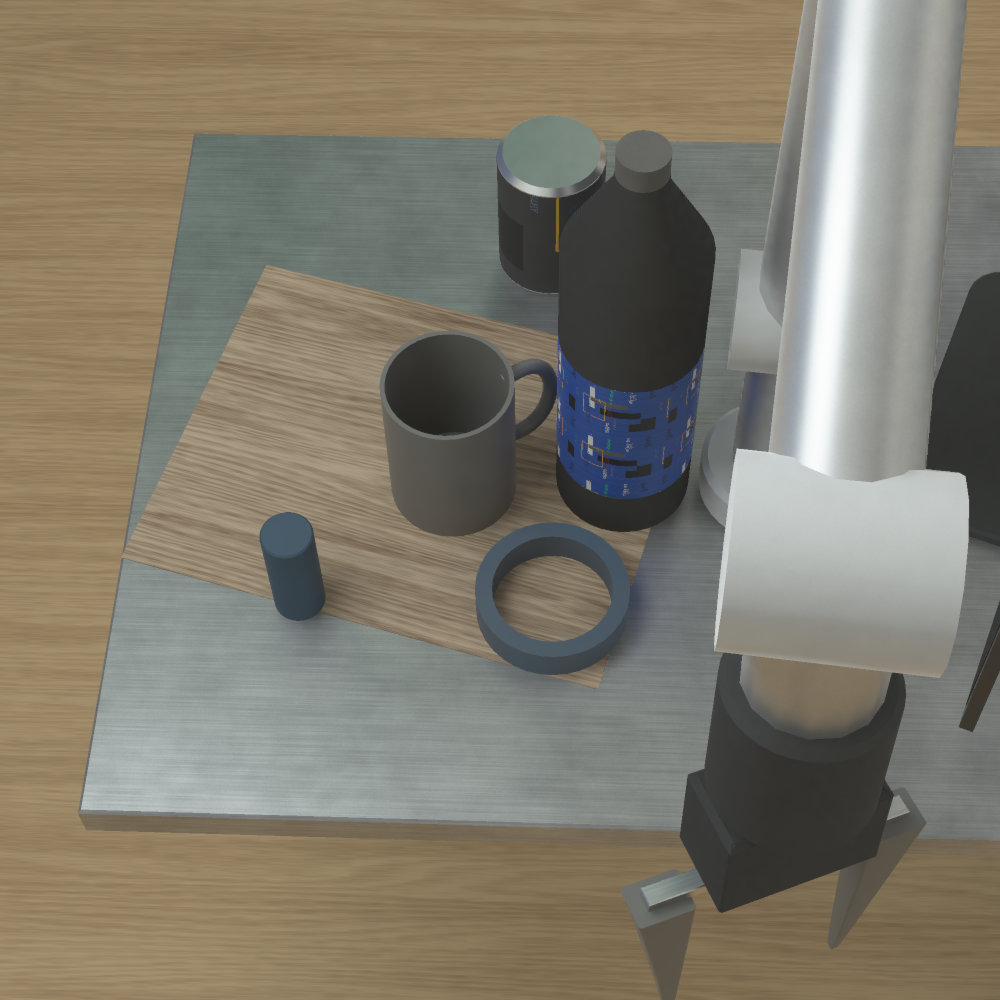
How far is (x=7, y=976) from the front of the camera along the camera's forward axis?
5.870 feet

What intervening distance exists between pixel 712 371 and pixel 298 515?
325 mm

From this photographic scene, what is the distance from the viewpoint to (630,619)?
119.6cm

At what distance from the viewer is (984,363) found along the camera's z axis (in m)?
1.29

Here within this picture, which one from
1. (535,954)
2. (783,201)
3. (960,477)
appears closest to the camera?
(960,477)

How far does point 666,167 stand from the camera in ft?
3.25

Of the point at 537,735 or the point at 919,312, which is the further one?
the point at 537,735

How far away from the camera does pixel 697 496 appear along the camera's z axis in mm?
1246

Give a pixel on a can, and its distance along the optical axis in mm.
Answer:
(543, 193), 1249 mm

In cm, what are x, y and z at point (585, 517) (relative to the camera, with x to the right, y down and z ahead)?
(5.6, 1.1, 123.1)

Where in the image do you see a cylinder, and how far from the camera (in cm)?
(293, 565), 114.1 cm

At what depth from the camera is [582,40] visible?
2451 millimetres

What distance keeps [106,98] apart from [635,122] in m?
0.68

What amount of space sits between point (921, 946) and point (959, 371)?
0.72 m

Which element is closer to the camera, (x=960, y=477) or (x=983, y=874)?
(x=960, y=477)

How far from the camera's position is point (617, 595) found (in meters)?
1.18

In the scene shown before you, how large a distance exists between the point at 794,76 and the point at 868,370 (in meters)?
0.30

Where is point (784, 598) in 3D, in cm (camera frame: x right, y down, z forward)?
(9.4, 3.3, 62.5)

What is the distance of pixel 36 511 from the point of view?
6.798ft
